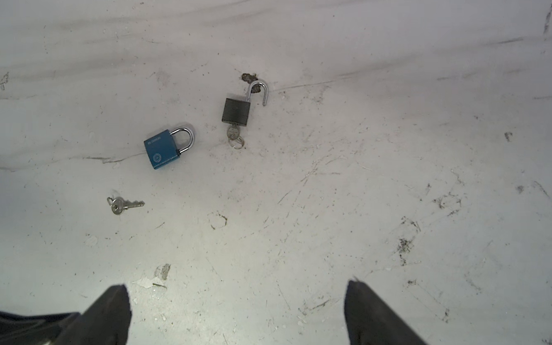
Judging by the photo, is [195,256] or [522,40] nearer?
[195,256]

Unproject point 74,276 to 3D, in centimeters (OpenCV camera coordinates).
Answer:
(-25.3, 12.3, 33.2)

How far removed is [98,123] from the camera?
1.126 feet

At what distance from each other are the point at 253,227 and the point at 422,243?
19.0cm

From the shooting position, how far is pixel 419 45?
365mm

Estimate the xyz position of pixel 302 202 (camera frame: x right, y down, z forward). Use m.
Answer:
(0.029, 0.031, 0.349)

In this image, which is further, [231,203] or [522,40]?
[522,40]

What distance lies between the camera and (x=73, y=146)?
1.117 feet

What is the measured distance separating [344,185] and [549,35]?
0.30 m

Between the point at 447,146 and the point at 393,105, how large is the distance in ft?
0.24

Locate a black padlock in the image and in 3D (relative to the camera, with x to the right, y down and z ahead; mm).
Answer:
(235,111), at (-51, -72, 341)

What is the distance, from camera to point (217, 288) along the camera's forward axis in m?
0.34

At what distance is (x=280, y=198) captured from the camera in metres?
0.35

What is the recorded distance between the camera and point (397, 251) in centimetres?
35.0

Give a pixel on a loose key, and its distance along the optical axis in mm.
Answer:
(122,205), 339 mm

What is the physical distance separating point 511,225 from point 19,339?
43.4 cm

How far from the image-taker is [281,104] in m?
0.35

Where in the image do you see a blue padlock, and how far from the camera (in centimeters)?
(165,149), 33.1 centimeters

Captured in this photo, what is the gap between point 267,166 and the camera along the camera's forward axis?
34.9cm

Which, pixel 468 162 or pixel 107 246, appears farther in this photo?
pixel 468 162
